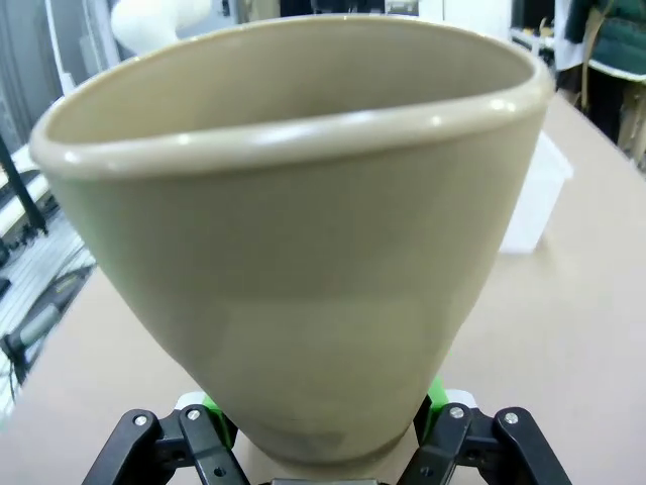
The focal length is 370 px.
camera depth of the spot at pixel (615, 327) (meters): 0.190
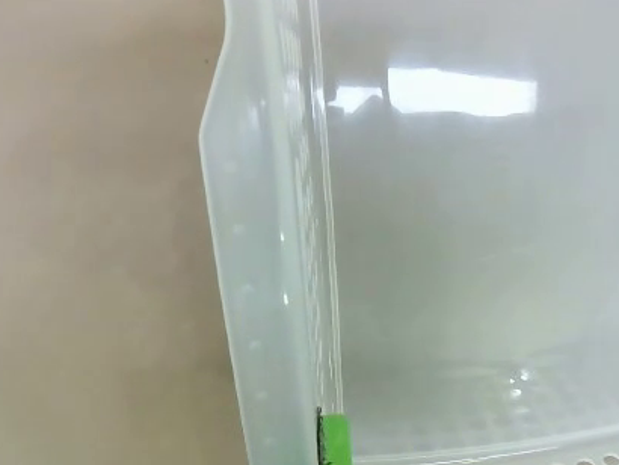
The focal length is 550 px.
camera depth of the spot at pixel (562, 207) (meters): 0.159
